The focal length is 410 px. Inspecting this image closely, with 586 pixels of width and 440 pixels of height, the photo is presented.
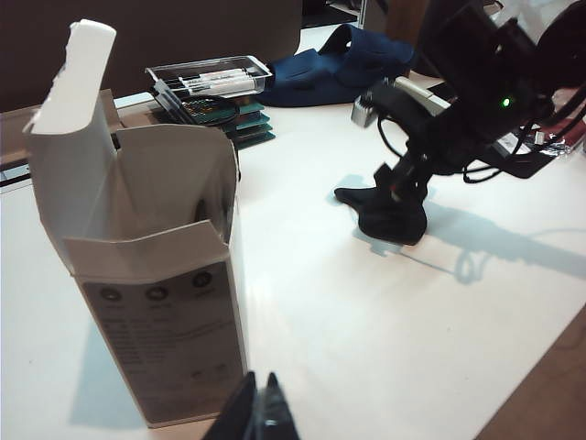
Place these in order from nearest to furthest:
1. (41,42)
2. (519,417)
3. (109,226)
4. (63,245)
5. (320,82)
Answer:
(63,245) < (109,226) < (519,417) < (41,42) < (320,82)

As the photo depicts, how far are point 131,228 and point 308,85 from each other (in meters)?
0.509

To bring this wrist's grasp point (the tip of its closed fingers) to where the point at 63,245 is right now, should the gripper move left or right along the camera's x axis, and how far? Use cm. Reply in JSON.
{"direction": "left", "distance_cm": 10.0}

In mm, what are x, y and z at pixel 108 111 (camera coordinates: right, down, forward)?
(-306, -175, 665)

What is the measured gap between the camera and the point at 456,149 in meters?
0.413

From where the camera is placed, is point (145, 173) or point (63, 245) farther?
point (145, 173)

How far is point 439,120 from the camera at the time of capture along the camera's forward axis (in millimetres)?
415

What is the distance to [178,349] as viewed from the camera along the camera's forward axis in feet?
0.824

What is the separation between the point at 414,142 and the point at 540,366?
238 millimetres

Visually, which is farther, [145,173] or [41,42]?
[41,42]

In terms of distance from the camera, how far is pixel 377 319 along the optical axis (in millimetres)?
398

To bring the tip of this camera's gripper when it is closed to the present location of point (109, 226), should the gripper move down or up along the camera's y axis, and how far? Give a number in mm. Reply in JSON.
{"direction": "up", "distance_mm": 34}

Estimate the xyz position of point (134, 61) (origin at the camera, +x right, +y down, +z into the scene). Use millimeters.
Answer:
(-274, -262, 688)

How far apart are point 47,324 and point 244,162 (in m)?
0.324

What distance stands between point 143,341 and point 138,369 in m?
0.031

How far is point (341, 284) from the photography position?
1.411ft

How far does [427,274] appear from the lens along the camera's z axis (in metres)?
0.447

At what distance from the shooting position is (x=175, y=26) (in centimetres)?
70.1

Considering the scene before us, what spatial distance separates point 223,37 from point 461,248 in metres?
0.572

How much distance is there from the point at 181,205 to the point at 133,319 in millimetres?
129

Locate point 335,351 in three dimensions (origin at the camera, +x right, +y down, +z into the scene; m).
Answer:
(0.031, 0.115, 0.369)

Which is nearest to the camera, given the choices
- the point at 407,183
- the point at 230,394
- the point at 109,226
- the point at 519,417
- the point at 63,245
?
the point at 63,245

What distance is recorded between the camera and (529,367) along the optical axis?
1.195 feet

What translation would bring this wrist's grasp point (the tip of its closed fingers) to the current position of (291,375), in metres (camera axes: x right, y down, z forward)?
(0.002, 0.091, 0.254)

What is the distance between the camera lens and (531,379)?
1.169 ft

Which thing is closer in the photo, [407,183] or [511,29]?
[511,29]

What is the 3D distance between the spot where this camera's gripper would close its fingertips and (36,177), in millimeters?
137
